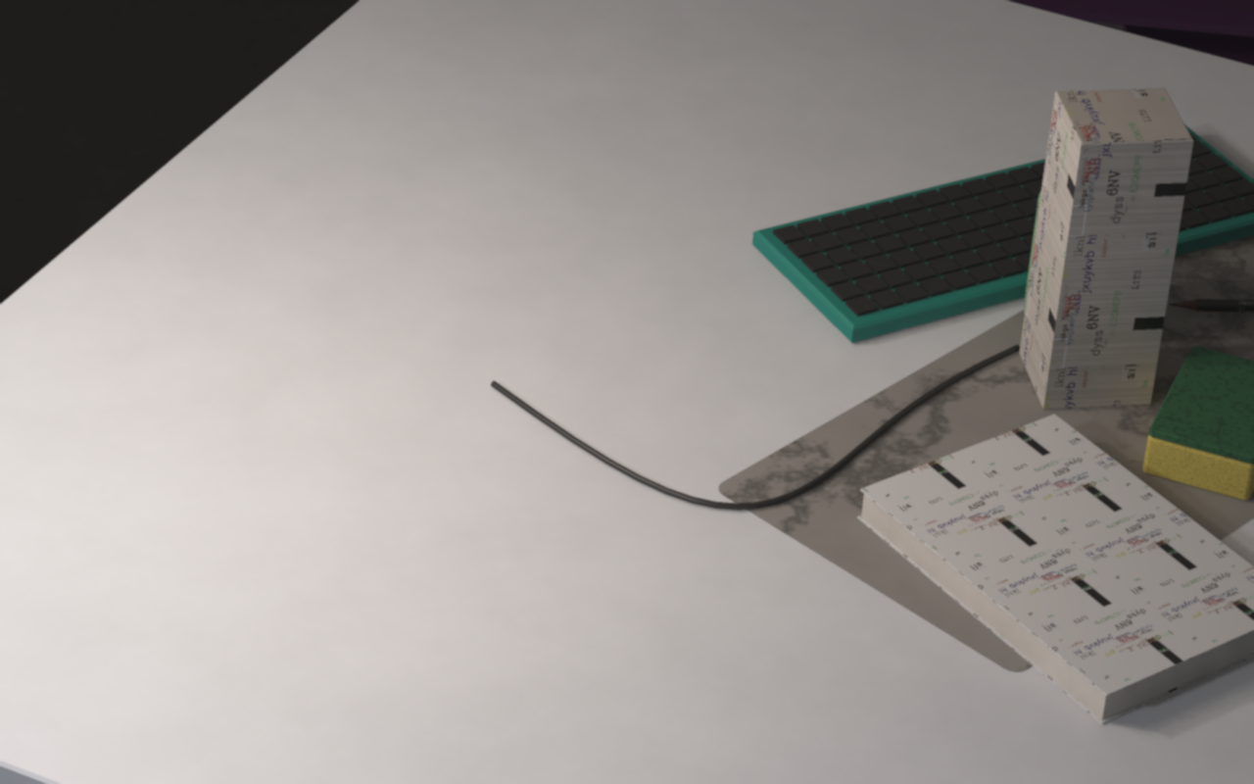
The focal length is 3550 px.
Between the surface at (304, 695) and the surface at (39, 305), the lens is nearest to the surface at (304, 695).
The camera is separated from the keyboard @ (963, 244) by 2.39 m.
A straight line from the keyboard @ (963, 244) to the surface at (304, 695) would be 0.63 m long.
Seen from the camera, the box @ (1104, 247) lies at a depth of 2.20 m.
